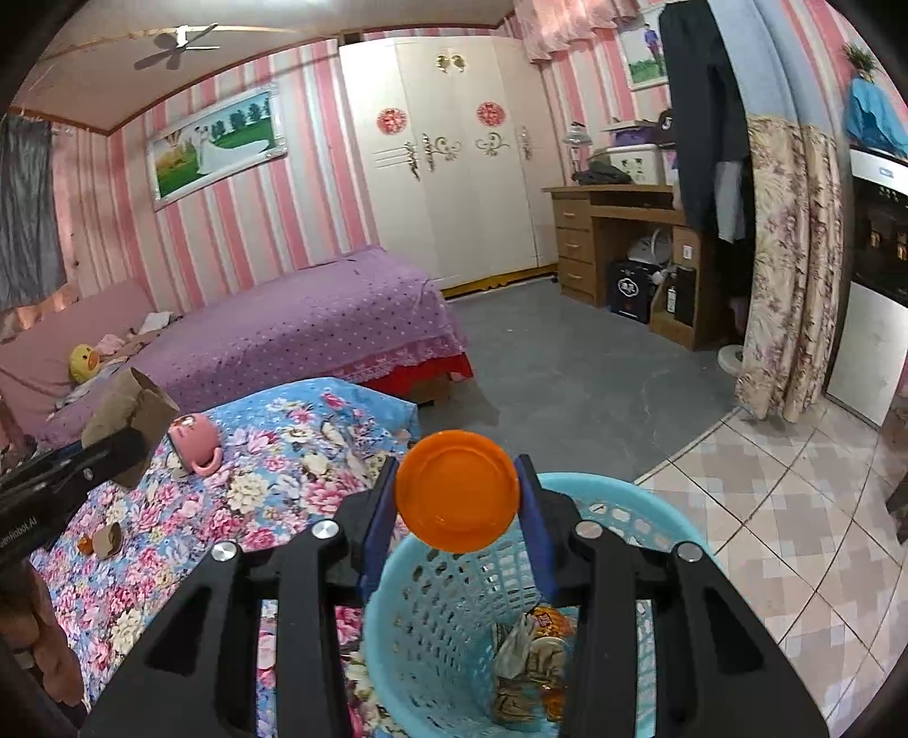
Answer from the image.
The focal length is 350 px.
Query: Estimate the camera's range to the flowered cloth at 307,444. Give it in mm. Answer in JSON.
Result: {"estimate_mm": 397}
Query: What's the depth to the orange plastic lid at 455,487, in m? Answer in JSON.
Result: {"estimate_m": 0.104}
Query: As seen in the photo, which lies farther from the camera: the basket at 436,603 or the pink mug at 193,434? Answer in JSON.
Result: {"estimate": "pink mug"}
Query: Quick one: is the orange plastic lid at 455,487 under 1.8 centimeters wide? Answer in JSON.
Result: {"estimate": false}
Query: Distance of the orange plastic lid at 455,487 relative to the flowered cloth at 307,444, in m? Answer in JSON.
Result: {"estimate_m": 0.349}
